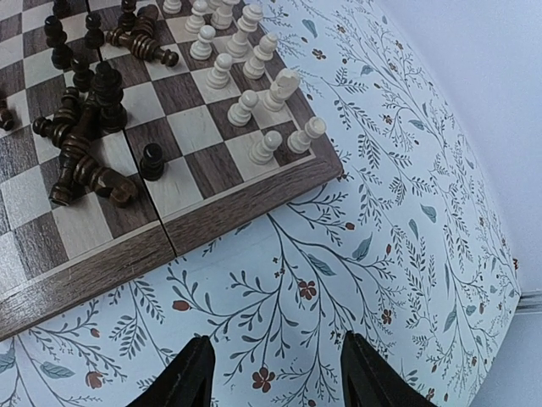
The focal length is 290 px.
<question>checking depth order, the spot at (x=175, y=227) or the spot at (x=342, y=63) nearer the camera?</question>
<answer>the spot at (x=175, y=227)</answer>
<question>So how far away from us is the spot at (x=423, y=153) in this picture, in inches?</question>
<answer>12.6 inches</answer>
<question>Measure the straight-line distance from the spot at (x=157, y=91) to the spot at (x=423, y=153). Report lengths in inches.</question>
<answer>11.8 inches</answer>
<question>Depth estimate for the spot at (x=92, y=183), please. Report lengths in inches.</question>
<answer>5.3 inches</answer>
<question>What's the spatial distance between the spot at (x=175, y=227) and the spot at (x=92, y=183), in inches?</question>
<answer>2.1 inches</answer>
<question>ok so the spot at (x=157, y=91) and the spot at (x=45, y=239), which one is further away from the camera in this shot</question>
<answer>the spot at (x=157, y=91)</answer>
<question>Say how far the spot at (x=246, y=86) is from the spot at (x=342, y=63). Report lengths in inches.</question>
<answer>6.2 inches</answer>
